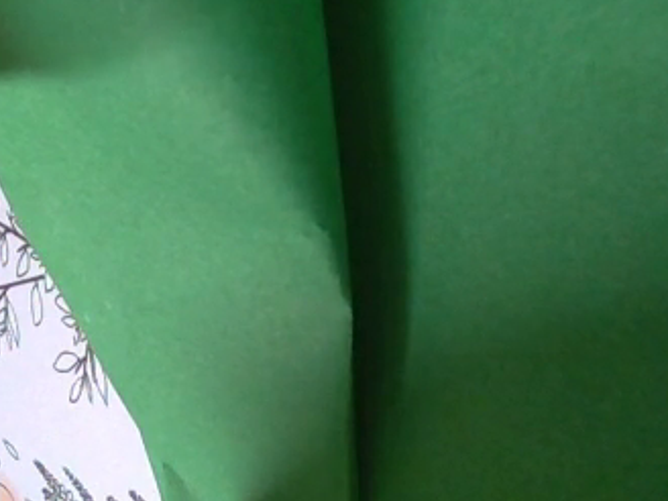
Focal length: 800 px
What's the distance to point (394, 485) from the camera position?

7.3 centimetres

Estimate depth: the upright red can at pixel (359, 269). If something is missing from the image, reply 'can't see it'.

can't see it

